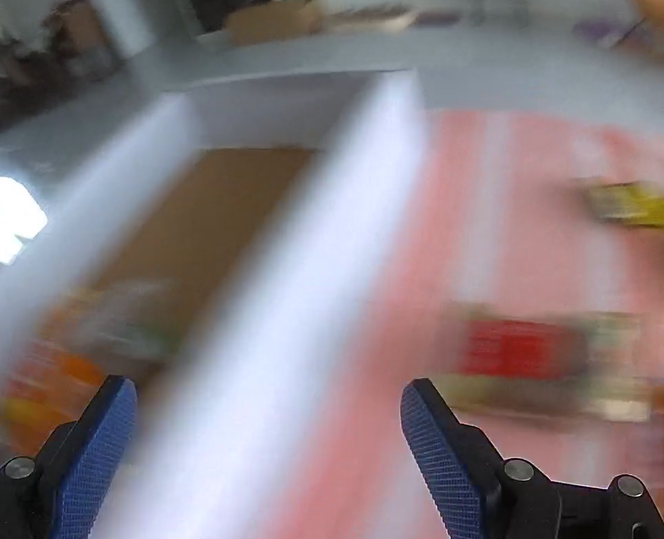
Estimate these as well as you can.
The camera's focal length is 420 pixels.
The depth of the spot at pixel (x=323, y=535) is 21.1 centimetres.
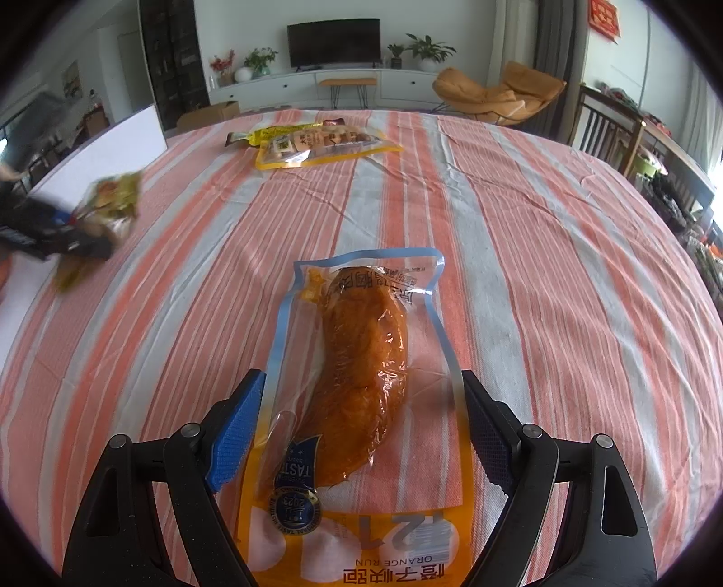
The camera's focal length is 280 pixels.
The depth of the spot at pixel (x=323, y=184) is 22.5 centimetres.
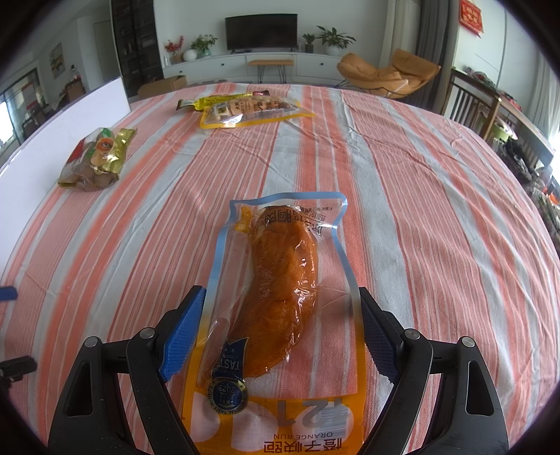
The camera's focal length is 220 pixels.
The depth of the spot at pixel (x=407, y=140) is 24.2 centimetres.
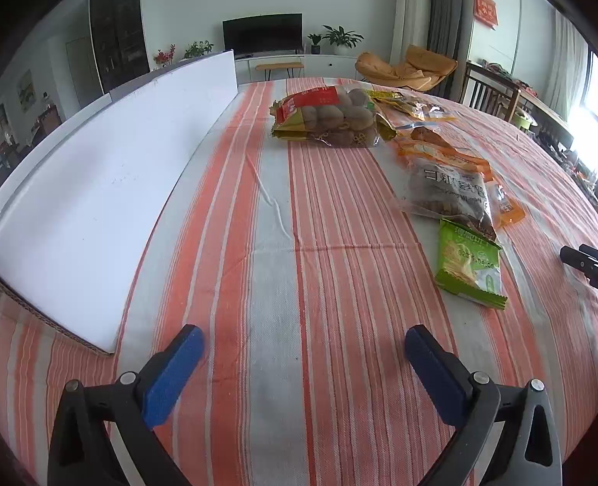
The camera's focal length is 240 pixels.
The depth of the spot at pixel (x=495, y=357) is 9.4 centimetres.
